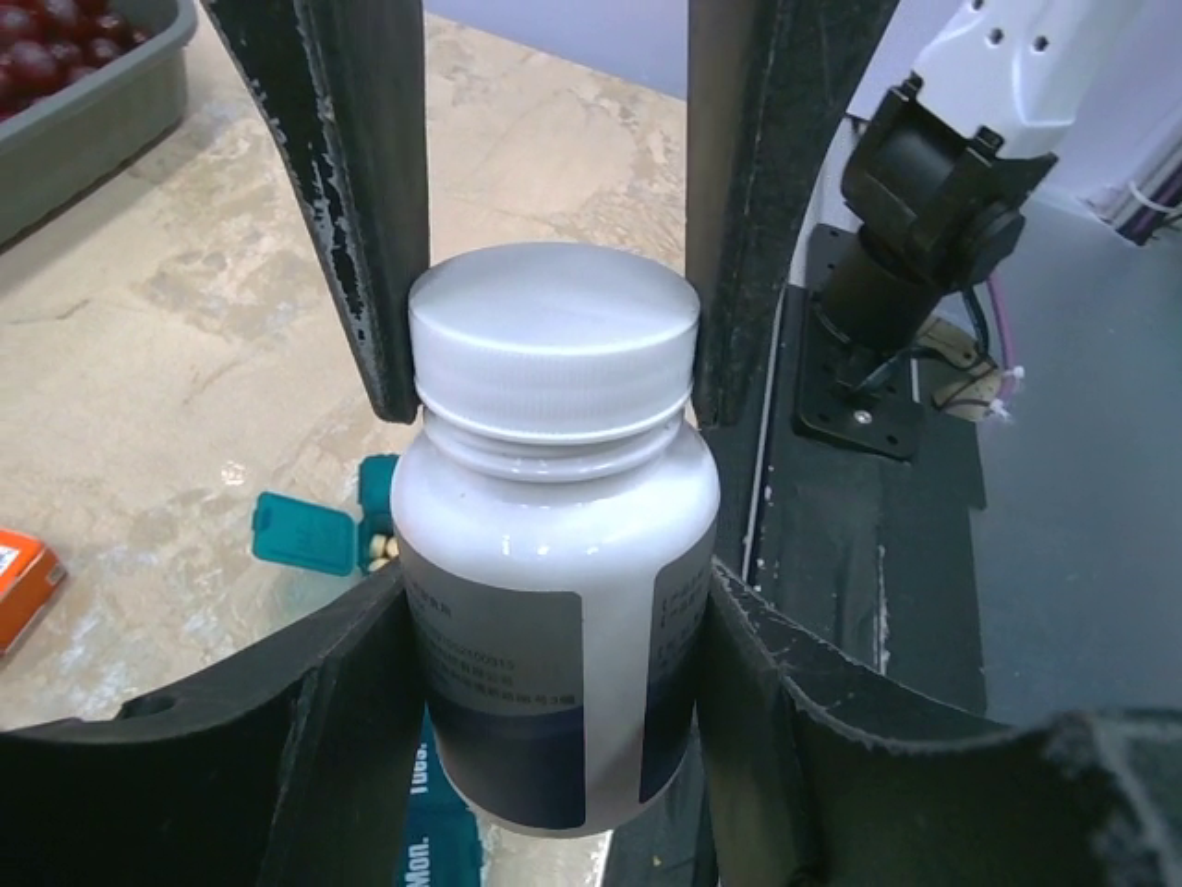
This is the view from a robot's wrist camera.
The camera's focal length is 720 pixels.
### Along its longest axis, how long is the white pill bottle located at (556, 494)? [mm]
It's 97 millimetres long.

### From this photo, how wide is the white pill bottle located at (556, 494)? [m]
About 0.045 metres, judging by the image.

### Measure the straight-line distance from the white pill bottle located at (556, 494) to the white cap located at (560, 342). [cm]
That's roughly 2.0 centimetres.

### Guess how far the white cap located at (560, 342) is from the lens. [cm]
Depth: 8.4 centimetres.

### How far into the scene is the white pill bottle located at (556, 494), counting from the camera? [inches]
3.6 inches, roughly.

